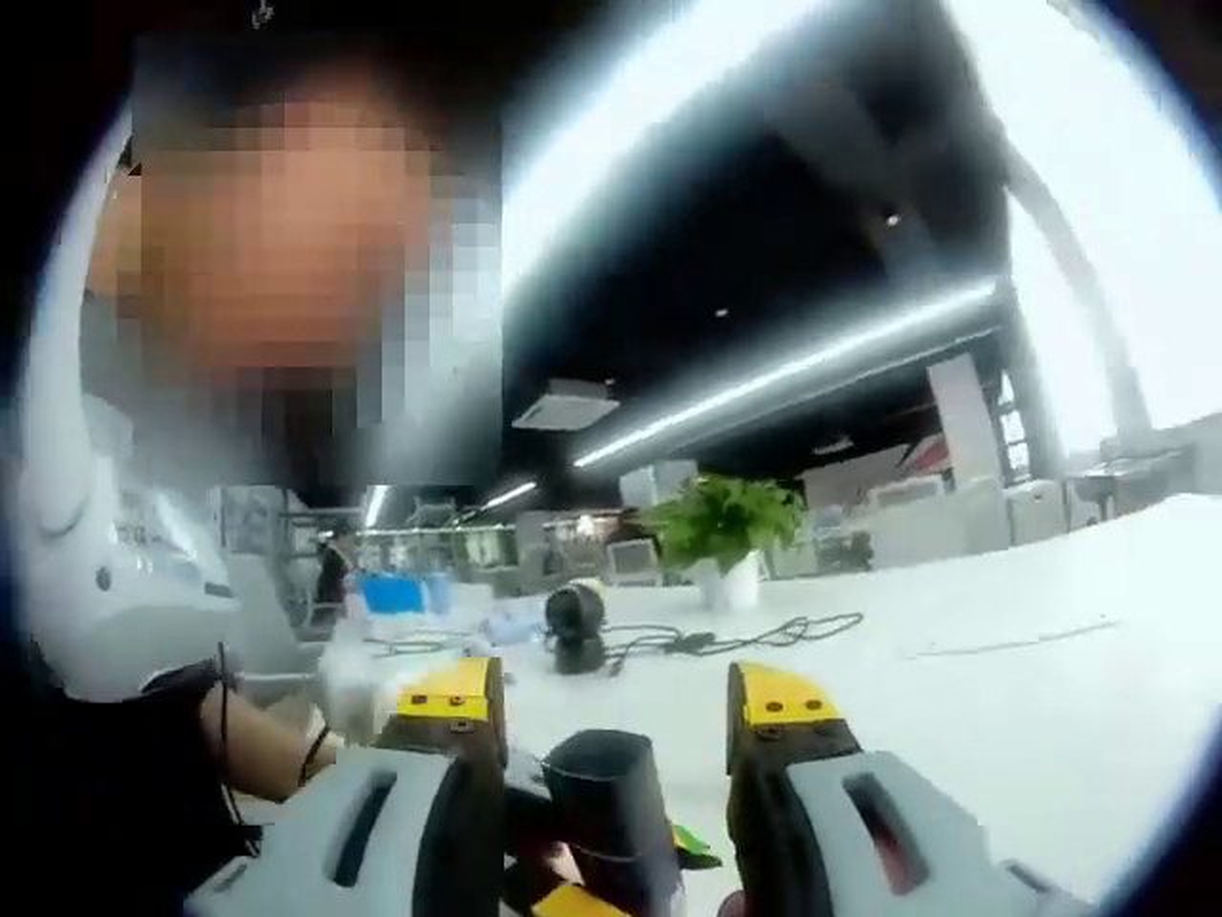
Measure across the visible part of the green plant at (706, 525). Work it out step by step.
Physical size ≈ 32.5 cm
Edges: (661, 545), (789, 491)
Size in the image = sqrt((789 - 661)^2 + (545 - 491)^2) = 139 px
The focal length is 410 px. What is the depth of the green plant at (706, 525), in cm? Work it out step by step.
Depth = focal length * physical size / size in the image = 410 * 32.5 / 139 = 95.9 cm
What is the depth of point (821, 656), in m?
0.46
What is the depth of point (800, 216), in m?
2.12
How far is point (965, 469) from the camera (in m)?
3.62
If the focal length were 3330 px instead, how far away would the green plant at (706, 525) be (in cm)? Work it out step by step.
Depth = focal length * physical size / size in the image = 3330 * 32.5 / 139 = 778.6 cm
